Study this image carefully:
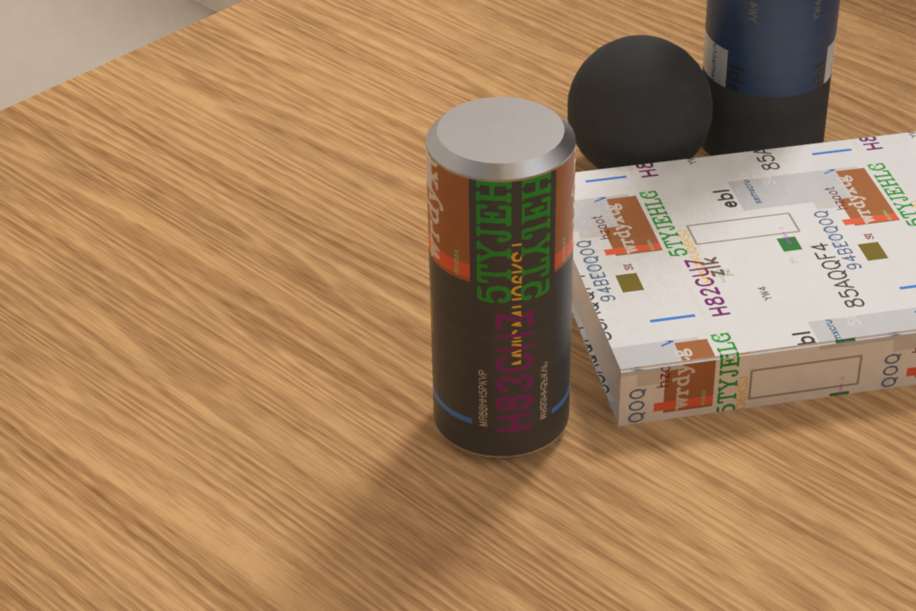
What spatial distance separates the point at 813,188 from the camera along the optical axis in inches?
32.77

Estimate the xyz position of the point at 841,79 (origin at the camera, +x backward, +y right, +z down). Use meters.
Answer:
(-0.963, 0.193, -0.114)

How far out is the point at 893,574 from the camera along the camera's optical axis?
68.1 cm

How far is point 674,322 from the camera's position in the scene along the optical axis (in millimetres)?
756

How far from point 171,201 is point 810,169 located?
11.45 inches

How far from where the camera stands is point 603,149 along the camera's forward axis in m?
0.858

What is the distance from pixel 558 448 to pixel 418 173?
20.7 centimetres

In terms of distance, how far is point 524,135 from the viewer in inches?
26.32

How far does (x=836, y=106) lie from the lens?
94.2cm

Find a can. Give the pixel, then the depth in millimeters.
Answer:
[501, 274], 677 millimeters

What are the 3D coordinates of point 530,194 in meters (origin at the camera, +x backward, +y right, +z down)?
(-0.659, 0.025, -0.038)

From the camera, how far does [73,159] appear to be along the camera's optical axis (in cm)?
91.3

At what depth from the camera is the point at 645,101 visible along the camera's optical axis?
84.5 centimetres

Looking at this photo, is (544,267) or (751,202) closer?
(544,267)

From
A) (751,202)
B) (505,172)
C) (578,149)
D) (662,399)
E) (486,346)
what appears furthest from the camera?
(578,149)

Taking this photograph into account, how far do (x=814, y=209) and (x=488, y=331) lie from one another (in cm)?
19.6

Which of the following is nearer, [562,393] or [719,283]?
[562,393]

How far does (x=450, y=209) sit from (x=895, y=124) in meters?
0.341
